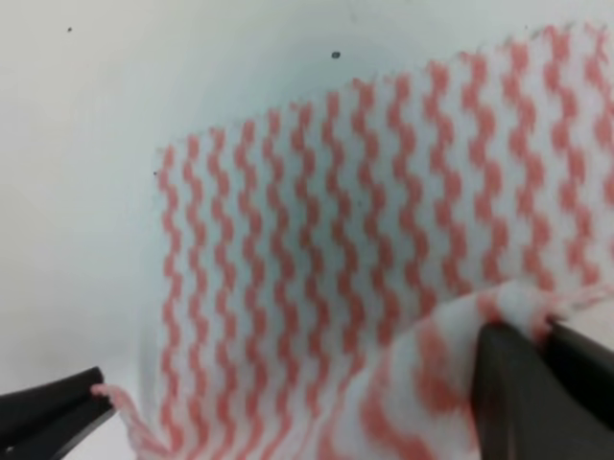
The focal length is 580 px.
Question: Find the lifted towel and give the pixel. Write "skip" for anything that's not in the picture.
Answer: (337,268)

